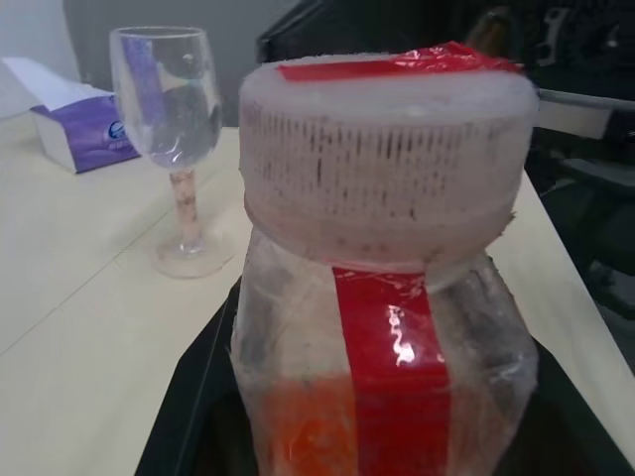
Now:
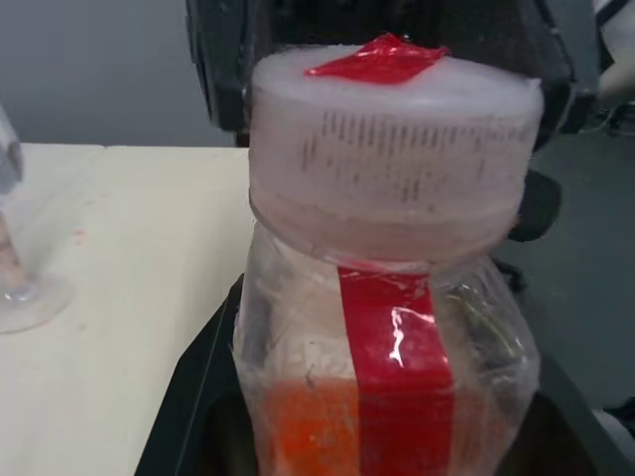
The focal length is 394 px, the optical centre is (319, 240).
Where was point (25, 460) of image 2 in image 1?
hidden
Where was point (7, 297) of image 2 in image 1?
[181, 247]
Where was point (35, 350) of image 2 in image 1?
[199, 298]
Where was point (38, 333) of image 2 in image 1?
[201, 284]
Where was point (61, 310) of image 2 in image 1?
[221, 268]
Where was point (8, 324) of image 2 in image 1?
[179, 271]
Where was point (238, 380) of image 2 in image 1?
on the gripper
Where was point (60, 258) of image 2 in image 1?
[221, 223]
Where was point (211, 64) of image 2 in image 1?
moved
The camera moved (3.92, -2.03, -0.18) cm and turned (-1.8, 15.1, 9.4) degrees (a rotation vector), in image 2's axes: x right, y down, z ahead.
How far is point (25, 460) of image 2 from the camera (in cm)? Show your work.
In image 1: hidden, so can't triangulate
Depth by eye ≈ 20.8 cm
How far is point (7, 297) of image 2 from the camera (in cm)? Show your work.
In image 1: (181, 247)
Lens distortion: too large to triangulate
Depth by eye ≈ 29.6 cm
